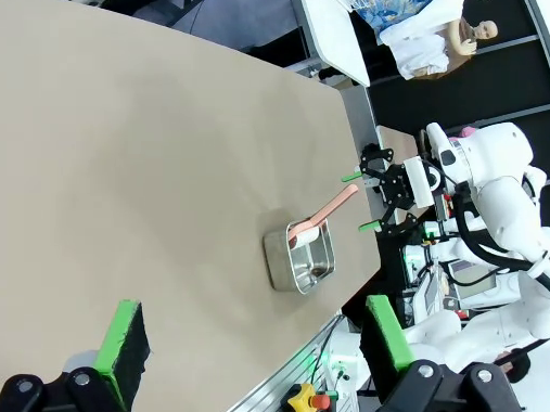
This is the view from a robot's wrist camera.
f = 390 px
(1) Which one's nearer, the tin seen at (283, 270) or the table seen at (119, 150)?
Solution: table
(2) Find the depth of the point at (231, 296). I need it in inches.
Solution: 23.1
(3) whats closer to the camera the point at (80, 105) or the point at (498, 75)
Solution: point at (80, 105)
